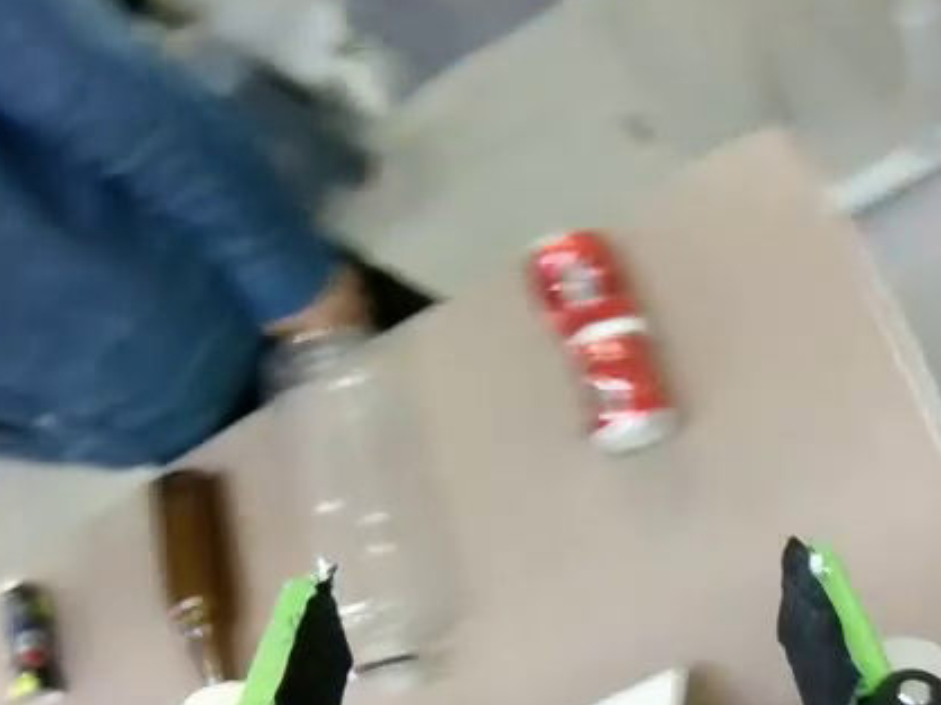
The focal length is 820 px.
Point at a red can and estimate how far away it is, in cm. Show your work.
Pixel: (599, 338)
Endpoints: (606, 319), (638, 446)
Size in pixels = √((638 - 606)² + (446 - 319)²) = 131 px
Real size ≈ 7.3 cm
Distance from the camera = focal length × real size / size in pixels = 820 × 7.3 / 131 = 45.7 cm
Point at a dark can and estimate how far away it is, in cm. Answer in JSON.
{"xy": [23, 638], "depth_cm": 64.6}
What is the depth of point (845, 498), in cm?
42.0
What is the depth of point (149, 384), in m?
0.66
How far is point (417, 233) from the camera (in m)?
1.73
